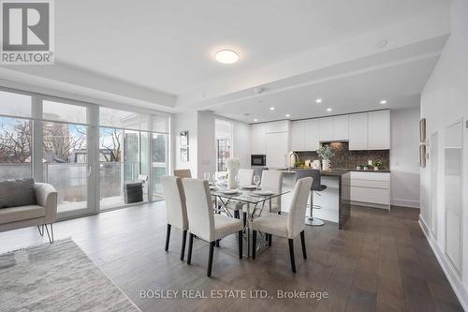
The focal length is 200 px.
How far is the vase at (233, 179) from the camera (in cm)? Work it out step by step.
Edge pixels: (233, 167), (231, 189)
True span: about 32.7 cm
Span in the image = sqrt((233 - 231)^2 + (189 - 167)^2) = 22 px
Distance from the camera = focal length * true span / span in the image = 200 * 32.7 / 22 = 297.3 cm
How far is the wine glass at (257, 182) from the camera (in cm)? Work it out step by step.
Edge pixels: (257, 175), (257, 188)
True span: about 18.7 cm
Span in the image = 188 - 175 = 13 px
Distance from the camera = focal length * true span / span in the image = 200 * 18.7 / 13 = 287.7 cm
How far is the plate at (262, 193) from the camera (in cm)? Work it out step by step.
Edge pixels: (252, 192), (274, 193)
True span: about 28.6 cm
Span in the image = sqrt((274 - 252)^2 + (193 - 192)^2) = 22 px
Distance from the camera = focal length * true span / span in the image = 200 * 28.6 / 22 = 260.0 cm
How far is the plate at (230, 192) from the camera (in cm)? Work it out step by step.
Edge pixels: (219, 191), (239, 192)
True span: about 27.4 cm
Span in the image = sqrt((239 - 219)^2 + (192 - 191)^2) = 20 px
Distance from the camera = focal length * true span / span in the image = 200 * 27.4 / 20 = 274.0 cm
